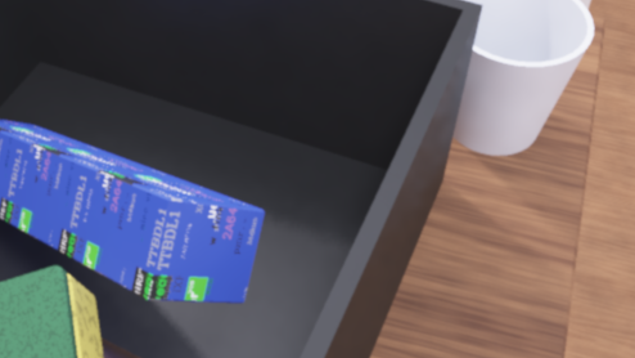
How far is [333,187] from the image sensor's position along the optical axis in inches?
20.88

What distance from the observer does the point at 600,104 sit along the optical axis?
1545 millimetres

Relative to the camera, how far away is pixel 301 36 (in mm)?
498

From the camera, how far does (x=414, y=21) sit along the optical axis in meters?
0.466

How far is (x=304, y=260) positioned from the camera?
1.622 ft

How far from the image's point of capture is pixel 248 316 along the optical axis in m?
0.469

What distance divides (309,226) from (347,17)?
4.34 inches

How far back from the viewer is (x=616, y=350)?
122.9cm

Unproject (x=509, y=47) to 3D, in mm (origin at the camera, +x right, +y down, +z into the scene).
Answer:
(112, -77, 572)

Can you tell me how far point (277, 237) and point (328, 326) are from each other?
179mm

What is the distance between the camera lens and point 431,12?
1.504 feet

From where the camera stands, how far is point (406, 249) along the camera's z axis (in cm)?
46.8

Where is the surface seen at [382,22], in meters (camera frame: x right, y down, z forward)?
(0.031, -0.075, 0.473)

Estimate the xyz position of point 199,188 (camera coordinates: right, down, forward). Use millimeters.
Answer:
(-48, 4, 394)
